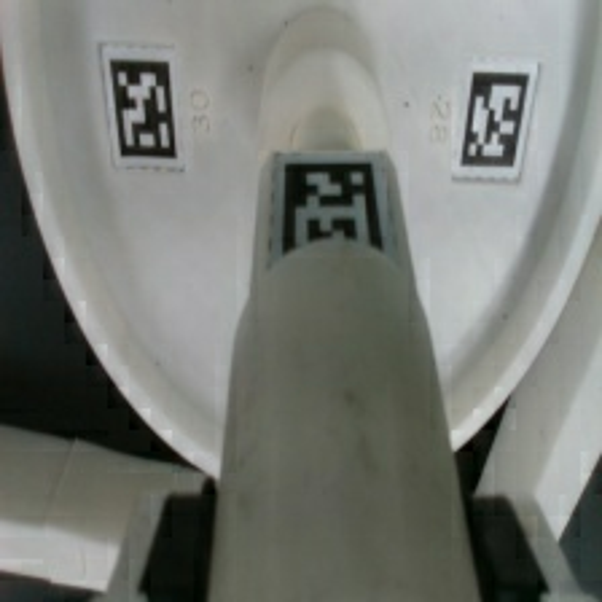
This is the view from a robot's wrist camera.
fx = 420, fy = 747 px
Operator: Between the spot at 511,520 and the spot at 544,431, which is at greater depth?
Robot: the spot at 544,431
Operator: the depth at the spot at 219,76?
Robot: approximately 5.8 inches
Operator: From the camera, how far is the spot at 38,108?
Robot: approximately 5.8 inches
